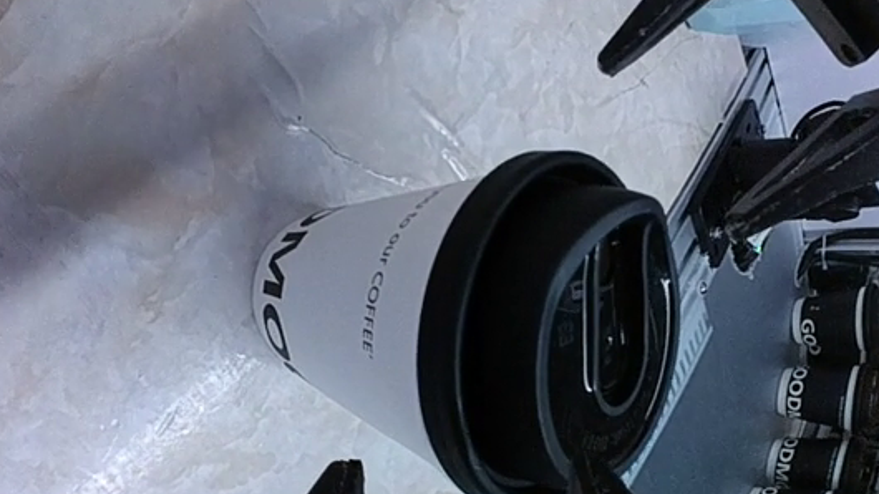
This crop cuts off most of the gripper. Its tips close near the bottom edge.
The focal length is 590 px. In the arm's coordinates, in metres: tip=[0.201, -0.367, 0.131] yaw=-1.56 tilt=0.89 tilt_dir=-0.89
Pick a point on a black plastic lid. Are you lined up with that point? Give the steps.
Black plastic lid: at (501, 343)
Going straight down, the gripper lands at: (210, 360)
Gap right in the picture ≈ 0.013 m
Gap up in the picture ≈ 0.024 m
Picture right, in the arm's axes = (cos(yaw), sin(yaw)) = (cos(-1.56), sin(-1.56)) = (0.011, -1.000)
Picture up, in the arm's axes = (-sin(yaw), cos(yaw)) = (1.000, 0.011)
Move = gap right × picture right + gap up × picture up = 0.013 × (0.011, -1.000) + 0.024 × (1.000, 0.011) = (0.024, -0.013) m
Target = tip + move = (0.201, -0.367) + (0.024, -0.013) = (0.225, -0.380) m
Length of the move = √(0.024² + (-0.013)²) = 0.027 m
Lined up (within 0.02 m)? 0.027 ≥ 0.02, so no
